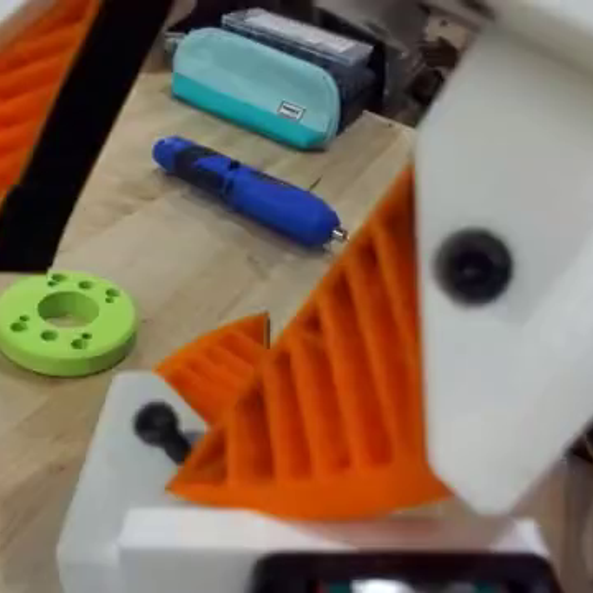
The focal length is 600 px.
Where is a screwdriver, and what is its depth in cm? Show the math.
Pixel: (244, 178)
Endpoints: (238, 213), (258, 171)
Size in the image = sqrt((258 - 238)^2 + (213 - 171)^2) = 47 px
True size: about 4.3 cm
Depth = focal length * true size / size in the image = 600 * 4.3 / 47 = 54.9 cm
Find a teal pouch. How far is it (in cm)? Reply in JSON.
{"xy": [256, 83], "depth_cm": 73.2}
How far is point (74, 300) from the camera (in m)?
0.398
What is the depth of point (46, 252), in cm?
18.3
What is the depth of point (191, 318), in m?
0.432
